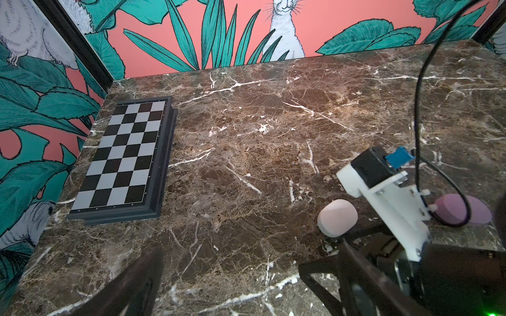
In the real world, the longest dimension of the pale charging case is about 62 millimeters.
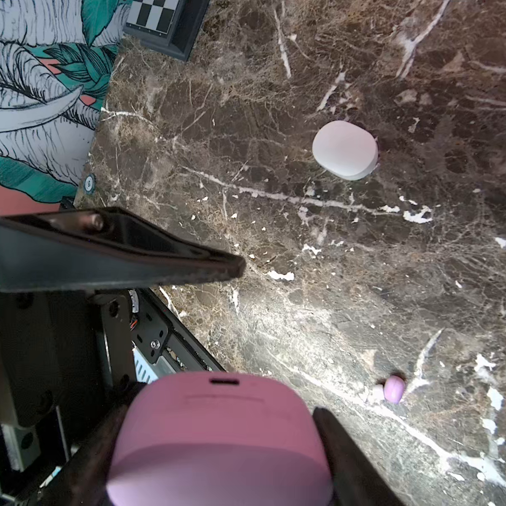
In the real world, the longest dimension of the closed white case located at <346, 149> is about 62 millimeters.
